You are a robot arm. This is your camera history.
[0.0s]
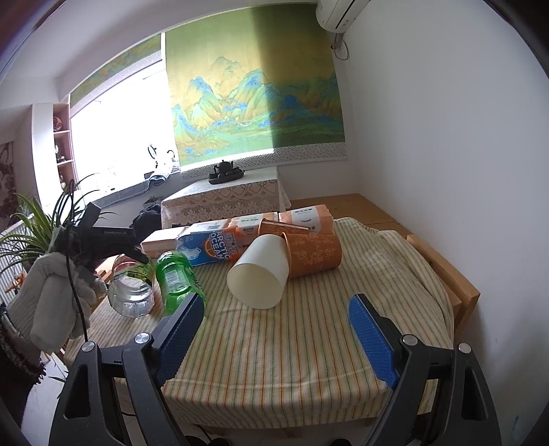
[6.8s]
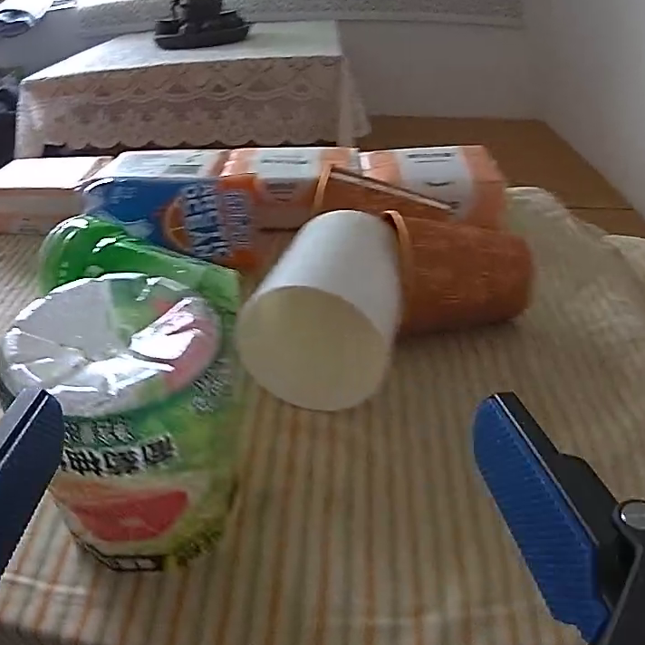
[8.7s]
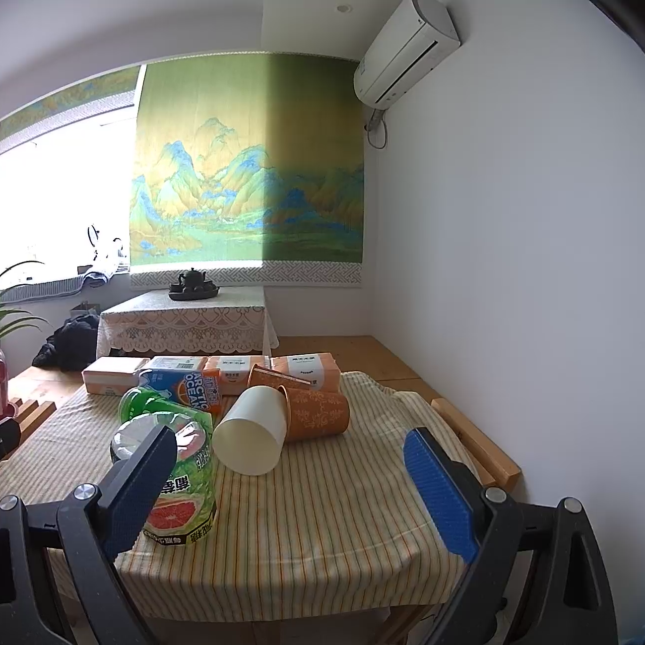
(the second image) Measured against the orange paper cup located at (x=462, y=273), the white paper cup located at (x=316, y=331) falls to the left in the image.
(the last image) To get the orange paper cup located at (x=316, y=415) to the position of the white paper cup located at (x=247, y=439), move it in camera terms 0.075m left, 0.012m down and 0.058m back.
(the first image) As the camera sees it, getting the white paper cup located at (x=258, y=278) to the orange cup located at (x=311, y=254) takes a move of 0.072m right, 0.024m up and 0.047m forward.
